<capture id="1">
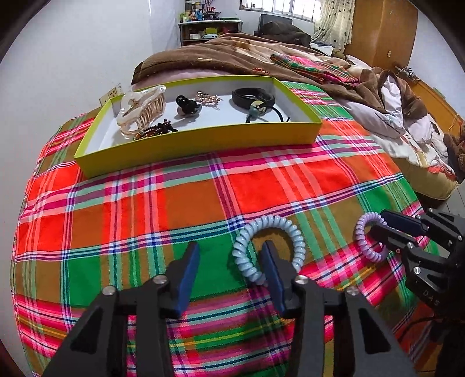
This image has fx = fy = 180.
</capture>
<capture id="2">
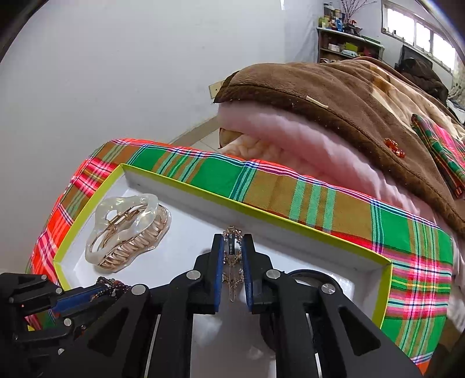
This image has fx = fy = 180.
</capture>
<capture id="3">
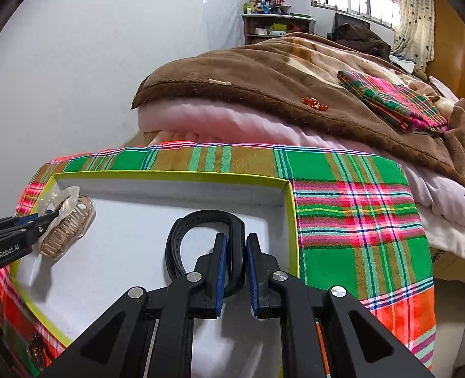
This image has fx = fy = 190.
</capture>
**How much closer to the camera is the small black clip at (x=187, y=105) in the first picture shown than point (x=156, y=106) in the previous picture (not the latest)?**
577 millimetres.

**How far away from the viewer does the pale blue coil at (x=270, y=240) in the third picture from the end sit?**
113 millimetres.

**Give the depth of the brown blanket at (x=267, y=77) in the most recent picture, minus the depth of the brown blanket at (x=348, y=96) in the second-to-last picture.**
74 millimetres.

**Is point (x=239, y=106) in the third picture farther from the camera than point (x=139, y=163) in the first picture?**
Yes.

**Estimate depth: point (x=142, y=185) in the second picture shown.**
187 millimetres.

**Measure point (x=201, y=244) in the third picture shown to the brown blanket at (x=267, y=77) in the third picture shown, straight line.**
340 millimetres.

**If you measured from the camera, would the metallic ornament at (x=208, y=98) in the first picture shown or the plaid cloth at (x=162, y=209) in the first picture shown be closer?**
The plaid cloth.

